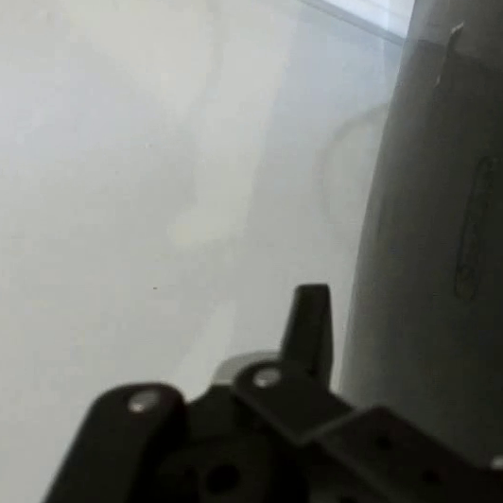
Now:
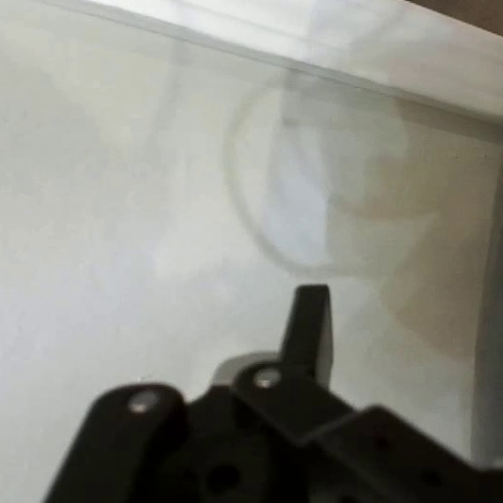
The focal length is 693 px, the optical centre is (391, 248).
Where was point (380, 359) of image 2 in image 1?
[238, 247]
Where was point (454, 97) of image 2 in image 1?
[348, 7]
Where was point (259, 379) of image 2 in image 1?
on the gripper
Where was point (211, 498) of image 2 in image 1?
on the gripper
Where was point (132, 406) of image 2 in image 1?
on the gripper
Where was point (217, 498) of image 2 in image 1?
on the gripper
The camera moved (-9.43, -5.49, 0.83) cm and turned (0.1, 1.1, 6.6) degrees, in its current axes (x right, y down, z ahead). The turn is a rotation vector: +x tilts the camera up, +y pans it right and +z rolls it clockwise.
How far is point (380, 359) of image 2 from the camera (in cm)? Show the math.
In image 1: (238, 247)
Lens distortion: small
Corrected for the turn = (238, 247) rotated by (-0.1, -1.1, -6.6) degrees = (225, 267)
Shift in x = 225 - 380 = -155 px
Pixels from centre = 225 - 391 = -166 px
Depth = (focal length * move right - pixels from centre * move ahead) / shift = (693 * (-9.43) - (-166) * 0.83) / (-155) = (-6534.99 - (-137.78)) / (-155) = -6397.21 / (-155) = 41.3 cm
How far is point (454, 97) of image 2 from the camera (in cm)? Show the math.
In image 1: (348, 7)
Lens distortion: small
Corrected for the turn = (348, 7) rotated by (-0.1, -1.1, -6.6) degrees = (307, 15)
Shift in x = 307 - 454 = -147 px
Pixels from centre = 307 - 391 = -84 px
Depth = (focal length * move right - pixels from centre * move ahead) / shift = (693 * (-9.43) - (-84) * 0.83) / (-147) = (-6534.99 - (-69.72)) / (-147) = -6465.27 / (-147) = 44.0 cm
